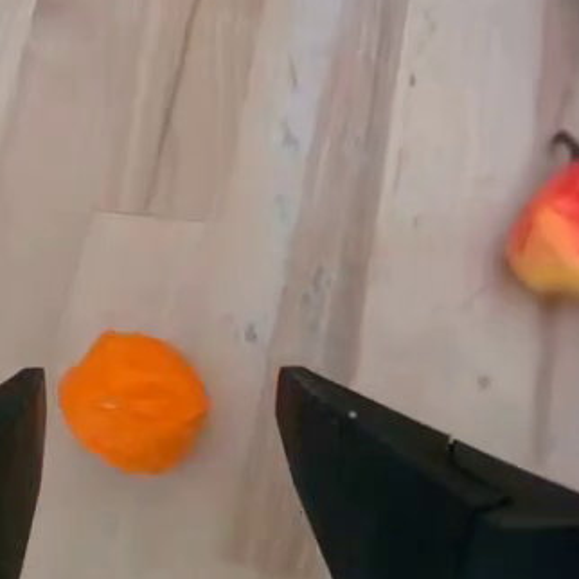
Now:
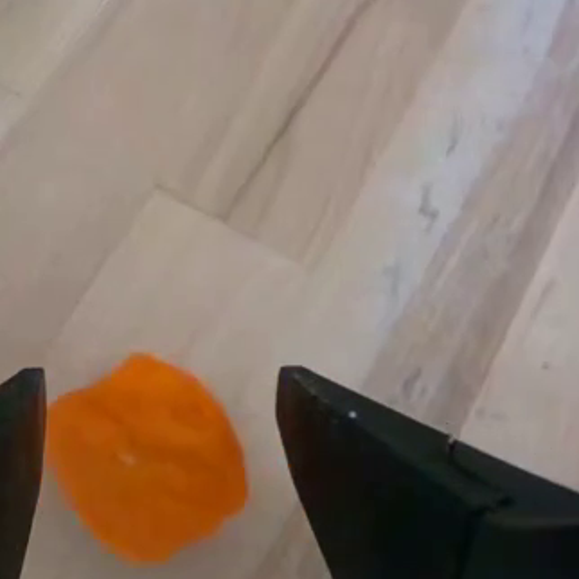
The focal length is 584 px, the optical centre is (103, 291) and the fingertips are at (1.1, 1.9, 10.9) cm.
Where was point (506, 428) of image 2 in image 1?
[398, 284]
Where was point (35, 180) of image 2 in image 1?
[8, 241]
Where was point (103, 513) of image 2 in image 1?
[110, 450]
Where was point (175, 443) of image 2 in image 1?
[147, 389]
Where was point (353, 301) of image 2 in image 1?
[255, 233]
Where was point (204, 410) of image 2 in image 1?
[164, 360]
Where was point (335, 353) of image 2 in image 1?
[254, 278]
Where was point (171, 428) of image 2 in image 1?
[142, 379]
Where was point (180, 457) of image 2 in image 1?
[154, 398]
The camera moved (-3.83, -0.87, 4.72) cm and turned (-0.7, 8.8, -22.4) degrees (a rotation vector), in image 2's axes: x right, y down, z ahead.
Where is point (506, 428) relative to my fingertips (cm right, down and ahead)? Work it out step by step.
In image 1: (398, 284)
Lens distortion: small
Without the rotation = (398, 284) rotated by (0.7, -8.8, 22.4) degrees = (278, 367)
Shift in x = 278 - 506 = -228 px
Pixels from centre = 278 - 103 = 175 px
Depth = (focal length × move right - pixels from centre × move ahead) / shift = (584 × (-3.83) - 175 × 4.72) / (-228) = (-2236.72 - 826) / (-228) = -3062.72 / (-228) = 13.4 cm
Right of the camera = (x - centre x) × depth / focal length = (506 - 103) × 13.4 / 584 = 9.2 cm
Down from the camera = (y - centre y) × depth / focal length = (428 - 291) × 13.4 / 584 = 3.1 cm
From the fingertips = (right, down, depth) - fingertips = (9.2, 3.1, 13.4) - (1.1, 1.9, 10.9) = (8.1, 1.2, 2.5) cm
Between the fingers? no
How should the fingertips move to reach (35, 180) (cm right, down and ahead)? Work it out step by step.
In image 1: (8, 241)
Lens distortion: small
Without the rotation = (8, 241) rotated by (0.7, -8.8, 22.4) degrees = (-56, 181)
Shift in x = -56 - 35 = -91 px
Pixels from centre = -56 - 103 = -159 px
Depth = (focal length × move right - pixels from centre × move ahead) / shift = (584 × (-3.83) - (-159) × 4.72) / (-91) = (-2236.72 - (-750.48)) / (-91) = -1486.24 / (-91) = 16.3 cm
Right of the camera = (x - centre x) × depth / focal length = (35 - 103) × 16.3 / 584 = -1.9 cm
Down from the camera = (y - centre y) × depth / focal length = (180 - 291) × 16.3 / 584 = -3.1 cm
From the fingertips = (right, down, depth) - fingertips = (-1.9, -3.1, 16.3) - (1.1, 1.9, 10.9) = (-3.0, -5.0, 5.4) cm
Between the fingers? no
